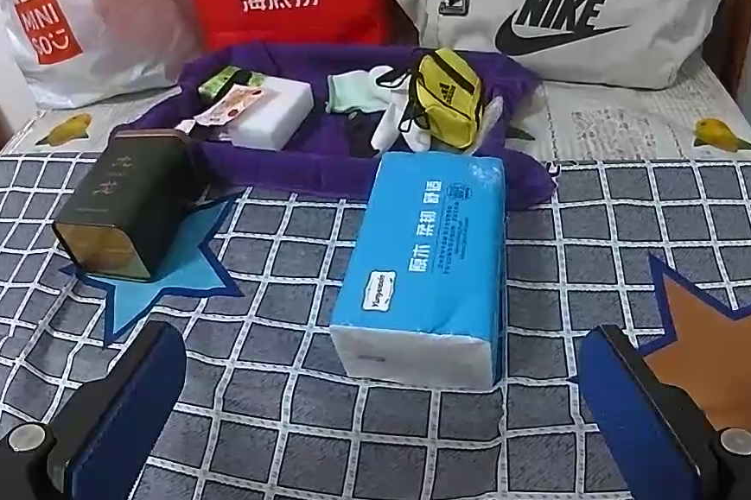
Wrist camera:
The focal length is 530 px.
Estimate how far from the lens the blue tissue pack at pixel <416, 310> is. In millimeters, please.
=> Looks like 277 millimeters.
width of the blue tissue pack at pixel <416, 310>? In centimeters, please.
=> It's about 9.0 centimeters across.
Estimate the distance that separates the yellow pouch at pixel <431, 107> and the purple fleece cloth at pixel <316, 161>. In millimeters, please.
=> I get 102 millimeters.
